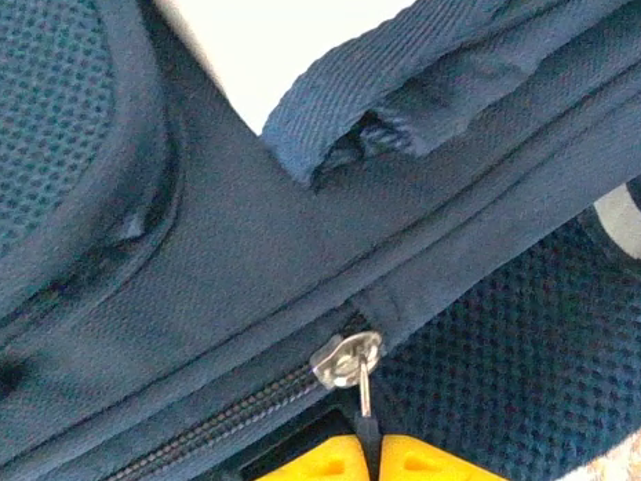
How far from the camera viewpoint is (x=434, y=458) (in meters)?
0.08

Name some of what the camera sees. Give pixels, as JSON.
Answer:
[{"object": "silver zip slider", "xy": [346, 357]}]

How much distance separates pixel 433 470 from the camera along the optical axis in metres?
0.07

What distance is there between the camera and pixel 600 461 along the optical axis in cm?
17.3

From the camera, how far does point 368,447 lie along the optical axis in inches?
3.33

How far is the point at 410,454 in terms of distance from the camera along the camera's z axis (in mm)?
82

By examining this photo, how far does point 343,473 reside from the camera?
3.02 inches

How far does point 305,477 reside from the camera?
7.6cm
